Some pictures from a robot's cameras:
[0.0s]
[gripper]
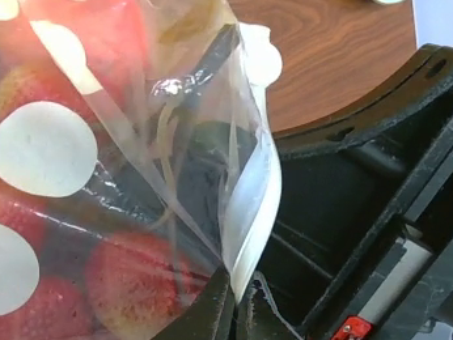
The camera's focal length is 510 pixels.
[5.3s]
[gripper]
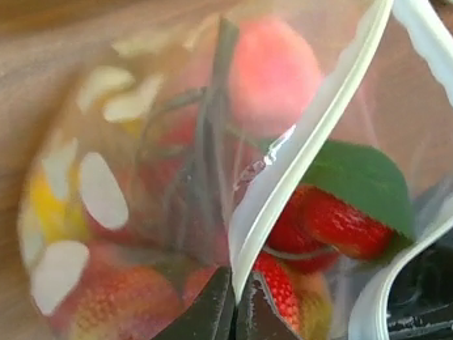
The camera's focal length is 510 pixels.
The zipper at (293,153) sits 13.2 centimeters from the camera.
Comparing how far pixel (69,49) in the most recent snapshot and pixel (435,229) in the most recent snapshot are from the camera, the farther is pixel (69,49) in the most recent snapshot.
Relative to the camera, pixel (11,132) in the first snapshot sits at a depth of 16.6 centimeters.
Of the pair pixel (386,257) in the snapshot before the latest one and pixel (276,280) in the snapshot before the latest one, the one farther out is pixel (276,280) in the snapshot before the latest one.
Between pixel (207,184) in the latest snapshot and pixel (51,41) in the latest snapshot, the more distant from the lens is pixel (51,41) in the latest snapshot.
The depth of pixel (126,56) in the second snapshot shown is 34.8 centimeters.
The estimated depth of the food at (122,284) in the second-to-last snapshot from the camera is 16.0 centimeters.
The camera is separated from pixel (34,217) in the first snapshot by 16.2 centimeters.
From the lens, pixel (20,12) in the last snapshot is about 32.4 centimeters away.
